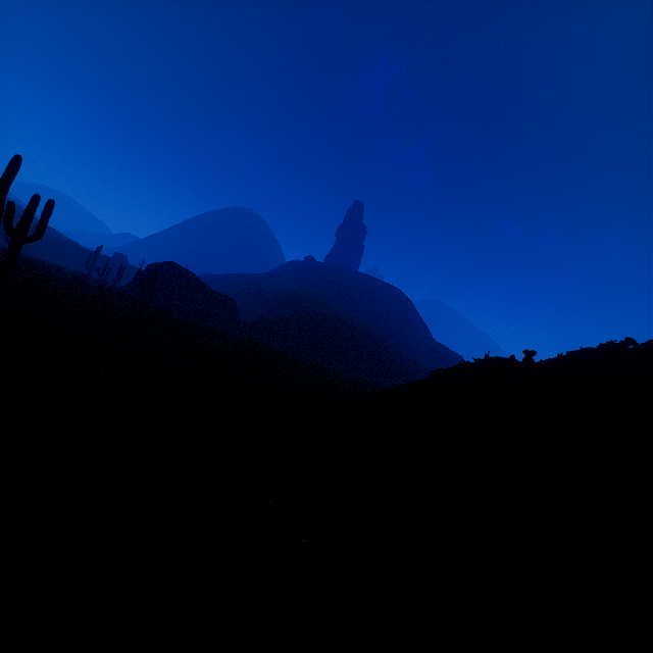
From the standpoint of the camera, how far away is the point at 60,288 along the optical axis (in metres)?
15.3

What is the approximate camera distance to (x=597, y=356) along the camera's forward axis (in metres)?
11.6

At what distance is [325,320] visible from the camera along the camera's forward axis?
140ft

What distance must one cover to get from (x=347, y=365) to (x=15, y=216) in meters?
75.9

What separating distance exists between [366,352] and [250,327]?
14.8m

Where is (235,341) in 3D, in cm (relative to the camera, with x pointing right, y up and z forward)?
(-590, -96, 2109)

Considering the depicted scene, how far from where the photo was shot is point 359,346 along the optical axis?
136 ft

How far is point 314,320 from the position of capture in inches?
1631

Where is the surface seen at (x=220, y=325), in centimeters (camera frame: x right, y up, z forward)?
(-1069, 5, 3306)

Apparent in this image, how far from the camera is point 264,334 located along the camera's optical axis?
34.1 meters

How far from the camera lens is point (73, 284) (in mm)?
20812

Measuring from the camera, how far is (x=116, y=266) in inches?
2645

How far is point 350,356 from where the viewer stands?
37219mm

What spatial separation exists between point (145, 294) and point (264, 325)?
13.6 meters

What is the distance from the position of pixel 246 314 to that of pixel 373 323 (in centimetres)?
2418

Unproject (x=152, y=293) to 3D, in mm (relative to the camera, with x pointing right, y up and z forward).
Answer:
(-12946, 2468, 24297)
